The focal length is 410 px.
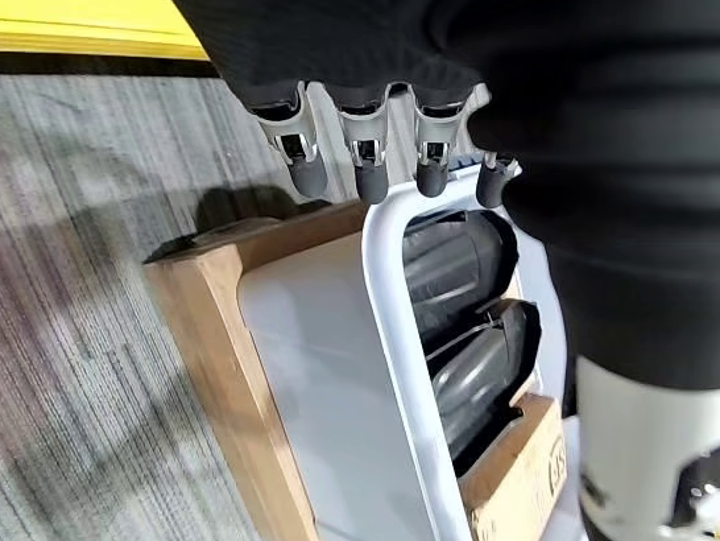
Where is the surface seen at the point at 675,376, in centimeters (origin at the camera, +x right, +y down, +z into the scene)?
(4.5, 1.5, 5.5)

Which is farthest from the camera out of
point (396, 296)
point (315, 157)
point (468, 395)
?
point (468, 395)

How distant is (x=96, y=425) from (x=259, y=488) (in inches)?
9.46

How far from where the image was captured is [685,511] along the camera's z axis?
2.36 inches

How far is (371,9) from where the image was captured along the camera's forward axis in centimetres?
6.6

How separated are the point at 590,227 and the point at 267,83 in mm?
74

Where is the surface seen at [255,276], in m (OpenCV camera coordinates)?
(-0.122, 0.007, 0.494)

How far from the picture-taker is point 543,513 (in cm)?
52.9

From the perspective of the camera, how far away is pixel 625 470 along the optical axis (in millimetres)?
64

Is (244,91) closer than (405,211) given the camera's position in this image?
Yes

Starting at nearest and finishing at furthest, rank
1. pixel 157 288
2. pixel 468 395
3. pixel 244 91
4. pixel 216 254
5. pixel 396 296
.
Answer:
pixel 244 91
pixel 396 296
pixel 468 395
pixel 216 254
pixel 157 288

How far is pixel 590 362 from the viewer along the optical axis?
0.07 metres

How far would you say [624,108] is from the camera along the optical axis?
0.154 ft

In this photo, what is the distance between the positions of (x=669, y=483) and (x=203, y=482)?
73.8 centimetres

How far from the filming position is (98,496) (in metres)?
0.58

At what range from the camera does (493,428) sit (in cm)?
49.2

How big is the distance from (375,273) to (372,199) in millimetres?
81

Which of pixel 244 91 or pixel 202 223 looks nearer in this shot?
pixel 244 91

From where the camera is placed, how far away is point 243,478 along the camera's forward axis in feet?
2.18

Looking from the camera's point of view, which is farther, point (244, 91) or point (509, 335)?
point (509, 335)

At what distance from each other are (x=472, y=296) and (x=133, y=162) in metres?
0.50

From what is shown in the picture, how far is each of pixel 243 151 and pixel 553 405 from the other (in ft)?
2.05

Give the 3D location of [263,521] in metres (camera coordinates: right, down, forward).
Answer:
(-0.157, 0.411, 0.681)
